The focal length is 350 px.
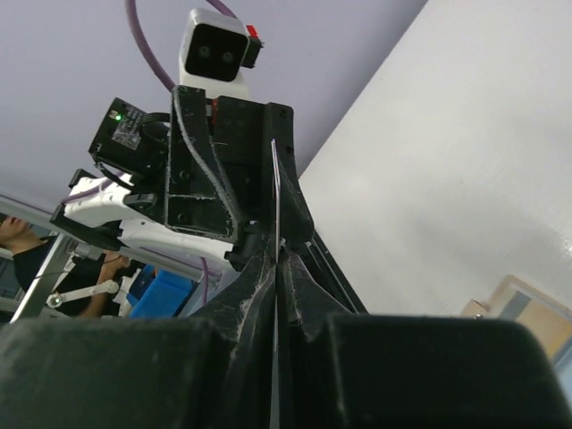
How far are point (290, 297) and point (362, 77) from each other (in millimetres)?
778

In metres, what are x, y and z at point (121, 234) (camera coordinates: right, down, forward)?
(-0.261, 0.037, 0.563)

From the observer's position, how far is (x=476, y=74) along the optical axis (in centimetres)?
50.0

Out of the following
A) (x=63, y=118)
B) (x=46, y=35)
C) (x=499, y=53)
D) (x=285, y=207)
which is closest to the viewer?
(x=285, y=207)

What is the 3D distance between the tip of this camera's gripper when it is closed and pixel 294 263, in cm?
3.0

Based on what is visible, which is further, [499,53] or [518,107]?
[499,53]

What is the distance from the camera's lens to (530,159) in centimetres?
38.5

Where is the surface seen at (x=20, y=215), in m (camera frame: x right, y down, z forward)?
(-0.515, 0.008, 0.678)

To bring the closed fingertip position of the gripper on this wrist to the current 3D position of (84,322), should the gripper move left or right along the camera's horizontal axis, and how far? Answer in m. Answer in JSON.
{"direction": "left", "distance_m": 0.017}

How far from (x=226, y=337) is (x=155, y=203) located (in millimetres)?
349

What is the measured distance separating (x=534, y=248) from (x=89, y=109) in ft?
2.369

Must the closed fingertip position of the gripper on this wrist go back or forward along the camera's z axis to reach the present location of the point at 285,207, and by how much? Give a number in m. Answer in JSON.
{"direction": "forward", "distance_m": 0.070}

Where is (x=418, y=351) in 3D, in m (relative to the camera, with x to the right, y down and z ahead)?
(0.012, 0.013, 0.032)

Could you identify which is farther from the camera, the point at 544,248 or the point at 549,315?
the point at 544,248

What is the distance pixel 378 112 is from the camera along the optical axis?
2.151ft

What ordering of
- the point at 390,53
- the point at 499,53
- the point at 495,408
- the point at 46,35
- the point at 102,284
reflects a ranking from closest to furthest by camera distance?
1. the point at 495,408
2. the point at 499,53
3. the point at 46,35
4. the point at 390,53
5. the point at 102,284

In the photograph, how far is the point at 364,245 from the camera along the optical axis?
53.8 cm

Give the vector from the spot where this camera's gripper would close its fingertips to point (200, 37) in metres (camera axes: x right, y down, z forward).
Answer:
(-0.058, -0.144, 0.103)

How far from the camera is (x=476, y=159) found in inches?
17.32

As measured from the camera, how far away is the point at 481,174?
42.7 cm

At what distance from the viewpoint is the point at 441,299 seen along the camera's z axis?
39.9 centimetres

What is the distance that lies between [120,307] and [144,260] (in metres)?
0.733

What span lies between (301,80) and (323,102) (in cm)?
7.2

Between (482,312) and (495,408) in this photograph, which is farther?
(482,312)

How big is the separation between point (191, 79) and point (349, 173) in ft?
1.415

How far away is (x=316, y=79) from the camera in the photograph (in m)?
0.760

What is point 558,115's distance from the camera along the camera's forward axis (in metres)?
0.382
